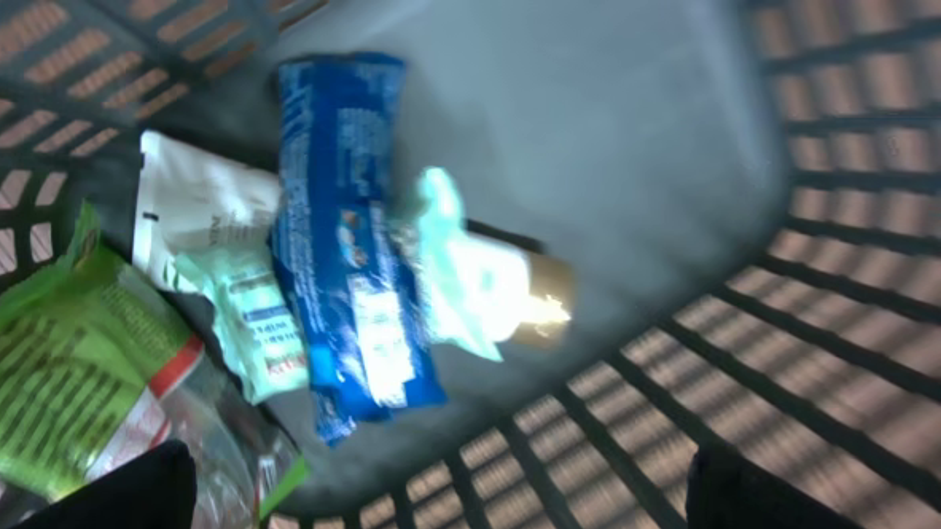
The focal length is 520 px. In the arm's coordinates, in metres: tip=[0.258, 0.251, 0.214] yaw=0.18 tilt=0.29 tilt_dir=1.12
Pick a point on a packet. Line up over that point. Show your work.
Packet: pixel (344, 273)
Where the gripper would land: (378, 299)
Gap right in the image: about -0.014 m
Gap up in the image: about 0.011 m
Image right, in the arm's axes = (cos(yaw), sin(yaw)) = (cos(0.18), sin(0.18)) = (0.984, 0.179)
Image up, in the arm's axes = (-sin(yaw), cos(yaw)) = (-0.179, 0.984)
Move = gap right * image right + gap up * image up = -0.014 * (0.984, 0.179) + 0.011 * (-0.179, 0.984) = (-0.016, 0.008) m
New position = tip + move = (0.258, 0.251) + (-0.016, 0.008) = (0.242, 0.259) m
Distance to move = sqrt((-0.016)^2 + 0.008^2) = 0.018 m
Lined up already (within 0.02 m)? 0.018 < 0.02, so yes
